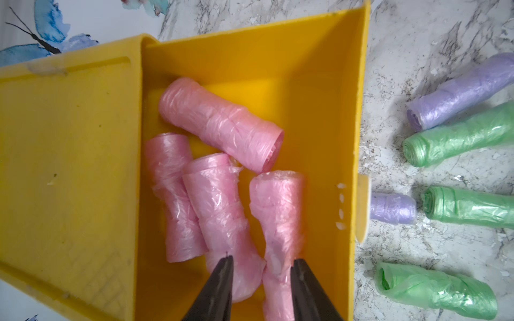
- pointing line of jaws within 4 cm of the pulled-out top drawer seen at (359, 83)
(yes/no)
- no
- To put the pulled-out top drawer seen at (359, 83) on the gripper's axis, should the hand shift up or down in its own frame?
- up
